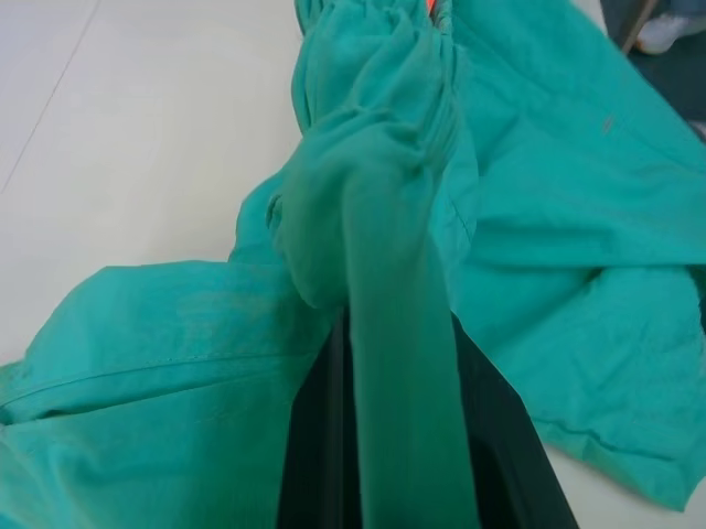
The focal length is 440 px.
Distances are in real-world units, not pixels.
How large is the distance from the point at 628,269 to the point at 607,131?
7.7 cm

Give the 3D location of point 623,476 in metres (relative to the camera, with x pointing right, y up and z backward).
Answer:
(0.111, -0.085, -0.173)

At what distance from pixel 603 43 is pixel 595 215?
103mm

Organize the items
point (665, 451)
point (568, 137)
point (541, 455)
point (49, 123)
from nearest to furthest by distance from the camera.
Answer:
point (541, 455), point (665, 451), point (568, 137), point (49, 123)

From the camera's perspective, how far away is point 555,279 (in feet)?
0.62

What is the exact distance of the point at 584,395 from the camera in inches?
6.95

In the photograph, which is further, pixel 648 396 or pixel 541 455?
pixel 648 396

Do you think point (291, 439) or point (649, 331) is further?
point (649, 331)

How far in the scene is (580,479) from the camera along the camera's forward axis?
0.575ft

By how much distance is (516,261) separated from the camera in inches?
7.31

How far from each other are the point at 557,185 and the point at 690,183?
0.229 ft

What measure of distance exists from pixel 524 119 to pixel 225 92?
0.19 meters

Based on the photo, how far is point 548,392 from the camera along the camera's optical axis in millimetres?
176

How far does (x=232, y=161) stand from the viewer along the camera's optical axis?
25.9cm

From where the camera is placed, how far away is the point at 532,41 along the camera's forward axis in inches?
8.79

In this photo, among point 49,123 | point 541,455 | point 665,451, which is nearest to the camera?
point 541,455

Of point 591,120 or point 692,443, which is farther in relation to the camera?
point 591,120

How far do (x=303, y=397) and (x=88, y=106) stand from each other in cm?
31.5

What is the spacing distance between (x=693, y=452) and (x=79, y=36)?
0.46m

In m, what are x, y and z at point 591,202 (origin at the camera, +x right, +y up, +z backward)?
(0.109, 0.030, -0.195)

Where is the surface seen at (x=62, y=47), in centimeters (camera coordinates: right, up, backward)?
(-22.0, 16.9, -32.5)

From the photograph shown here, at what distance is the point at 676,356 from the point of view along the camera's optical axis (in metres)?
0.18

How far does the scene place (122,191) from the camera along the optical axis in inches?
10.22
